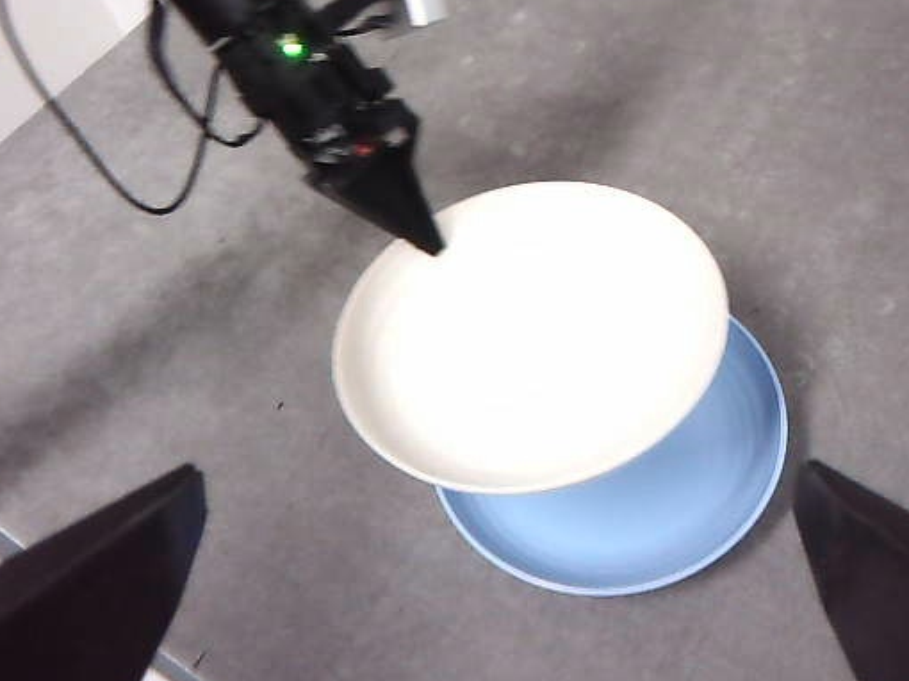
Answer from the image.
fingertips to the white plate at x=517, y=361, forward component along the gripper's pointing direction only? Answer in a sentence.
I'd say 10.6 inches.
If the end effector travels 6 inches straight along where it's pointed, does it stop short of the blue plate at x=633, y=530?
yes
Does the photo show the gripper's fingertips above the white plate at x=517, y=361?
No.
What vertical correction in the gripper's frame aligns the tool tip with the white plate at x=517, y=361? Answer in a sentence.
The gripper's vertical error to the white plate at x=517, y=361, expressed in its own frame, is 4.3 inches down.
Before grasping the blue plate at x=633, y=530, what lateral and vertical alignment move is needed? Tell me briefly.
Roughly 2.8 inches to the right and 8.0 inches down.
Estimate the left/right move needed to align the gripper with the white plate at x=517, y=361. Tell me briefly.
Just about 0.4 inches to the right.
